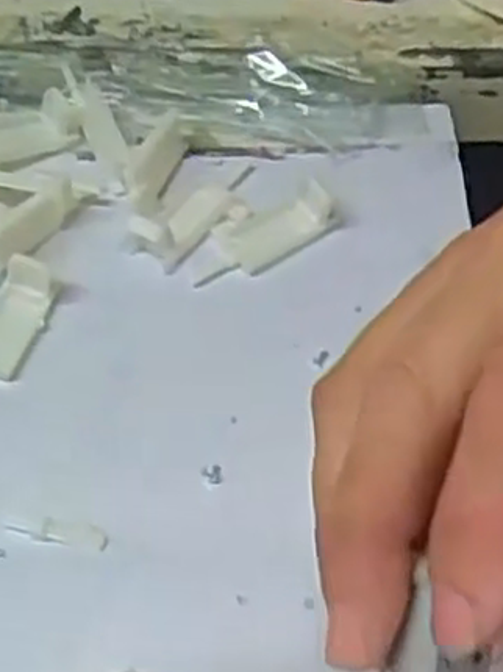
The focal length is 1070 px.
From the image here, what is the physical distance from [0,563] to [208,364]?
0.306ft

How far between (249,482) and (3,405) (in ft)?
0.278

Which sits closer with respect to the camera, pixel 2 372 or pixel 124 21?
pixel 2 372

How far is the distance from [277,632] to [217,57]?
23.2cm

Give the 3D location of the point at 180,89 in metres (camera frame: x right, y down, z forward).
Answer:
(-0.028, -0.098, 0.428)

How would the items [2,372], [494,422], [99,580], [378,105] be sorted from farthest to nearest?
[378,105] > [2,372] > [99,580] > [494,422]

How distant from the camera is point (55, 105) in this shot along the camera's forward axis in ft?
1.364

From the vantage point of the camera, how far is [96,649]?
1.025 feet

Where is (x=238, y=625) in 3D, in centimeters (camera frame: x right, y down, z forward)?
(-0.4, 8.5, 31.6)

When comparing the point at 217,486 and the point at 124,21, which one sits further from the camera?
the point at 124,21

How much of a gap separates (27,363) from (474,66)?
220mm

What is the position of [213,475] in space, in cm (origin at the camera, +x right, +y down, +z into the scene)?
(-1.2, 4.4, 34.1)

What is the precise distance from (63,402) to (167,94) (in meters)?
0.143

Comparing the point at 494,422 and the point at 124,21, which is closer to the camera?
the point at 494,422

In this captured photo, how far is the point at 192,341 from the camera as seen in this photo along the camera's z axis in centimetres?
37.2

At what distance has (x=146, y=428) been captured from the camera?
0.350 metres

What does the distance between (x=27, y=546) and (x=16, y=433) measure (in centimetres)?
3.8

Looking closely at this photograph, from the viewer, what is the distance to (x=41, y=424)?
349 mm

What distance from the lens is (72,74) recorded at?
0.422 m

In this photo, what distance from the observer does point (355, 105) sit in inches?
16.75

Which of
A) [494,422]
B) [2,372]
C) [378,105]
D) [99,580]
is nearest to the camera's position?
[494,422]

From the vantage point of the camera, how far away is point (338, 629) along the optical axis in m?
0.192

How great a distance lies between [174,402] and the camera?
35.6 centimetres
